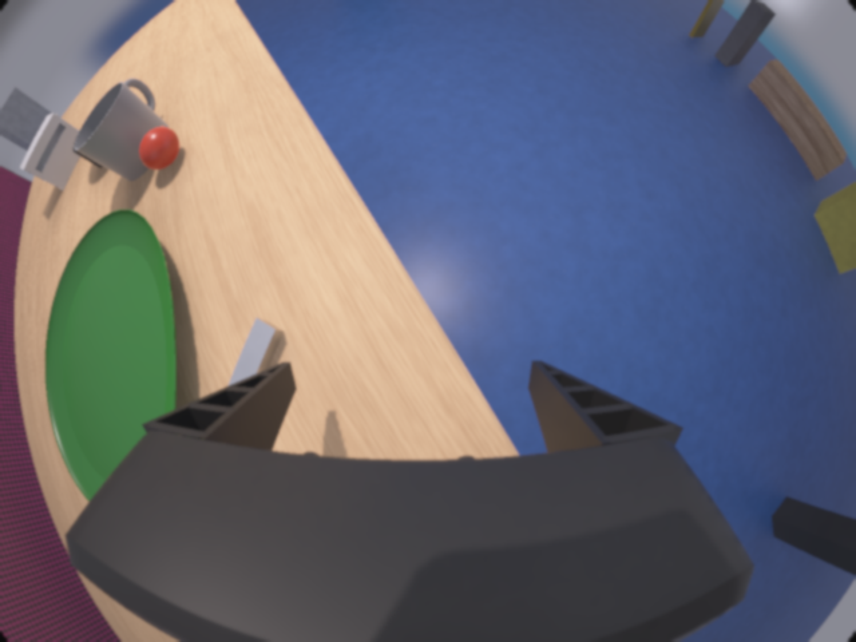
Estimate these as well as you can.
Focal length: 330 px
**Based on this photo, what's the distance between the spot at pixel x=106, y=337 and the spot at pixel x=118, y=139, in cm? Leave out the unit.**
18

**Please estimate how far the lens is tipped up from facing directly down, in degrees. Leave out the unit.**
9

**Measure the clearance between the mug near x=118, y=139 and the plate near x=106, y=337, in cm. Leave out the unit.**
5

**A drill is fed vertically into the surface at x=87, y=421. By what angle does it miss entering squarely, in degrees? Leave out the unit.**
0

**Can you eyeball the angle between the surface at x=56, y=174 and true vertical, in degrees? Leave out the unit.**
0

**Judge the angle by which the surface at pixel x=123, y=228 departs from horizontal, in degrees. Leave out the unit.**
26

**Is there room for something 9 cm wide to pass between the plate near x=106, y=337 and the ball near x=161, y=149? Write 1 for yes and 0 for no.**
0

